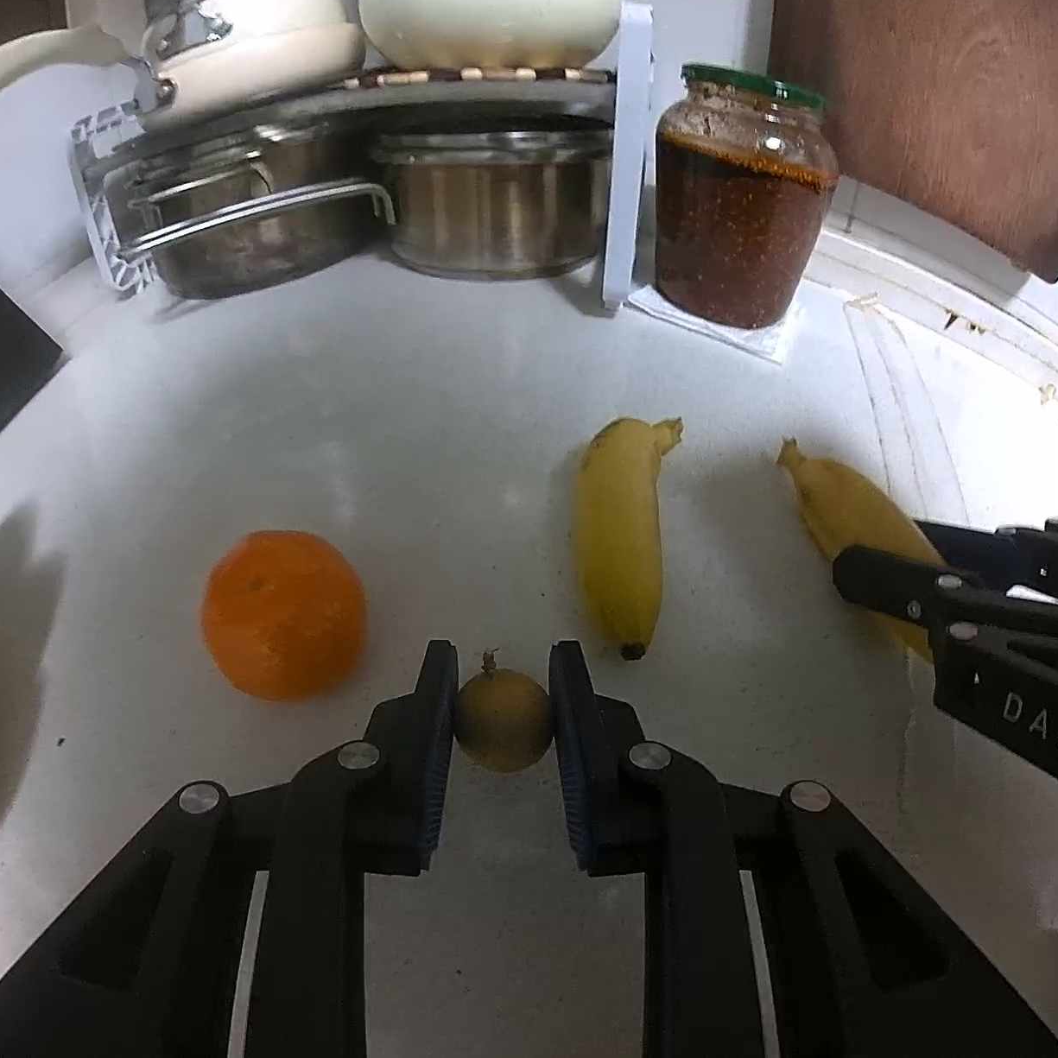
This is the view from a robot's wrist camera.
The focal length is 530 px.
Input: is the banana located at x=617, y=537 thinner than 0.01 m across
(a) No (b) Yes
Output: a
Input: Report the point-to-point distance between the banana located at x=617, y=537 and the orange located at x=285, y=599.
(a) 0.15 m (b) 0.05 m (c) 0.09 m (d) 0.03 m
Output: c
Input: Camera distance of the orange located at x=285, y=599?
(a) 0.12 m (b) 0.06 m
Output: a
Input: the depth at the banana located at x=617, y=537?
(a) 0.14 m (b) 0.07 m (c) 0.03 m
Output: a
